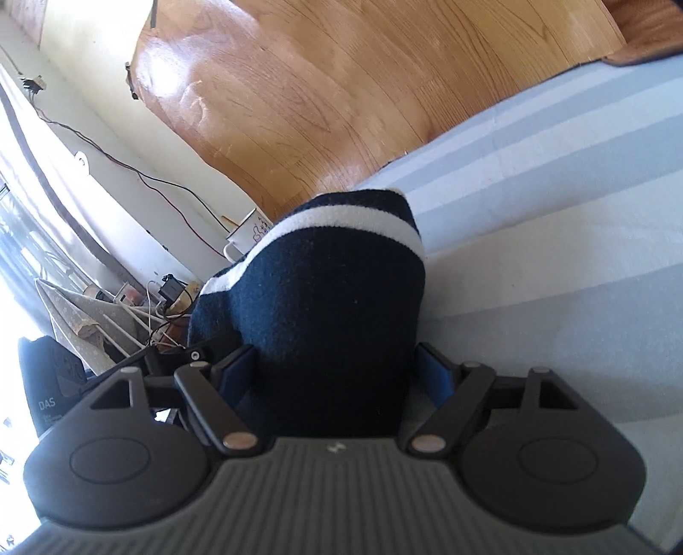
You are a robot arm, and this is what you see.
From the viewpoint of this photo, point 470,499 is four centimetres away.
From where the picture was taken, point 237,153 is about fifty-seven centimetres away.
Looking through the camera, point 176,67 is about forty-six centimetres away.
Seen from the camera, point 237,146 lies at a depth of fifty-six centimetres.
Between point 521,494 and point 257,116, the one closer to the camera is point 521,494.
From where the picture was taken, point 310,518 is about four centimetres away.
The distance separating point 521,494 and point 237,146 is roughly sixty-four centimetres.
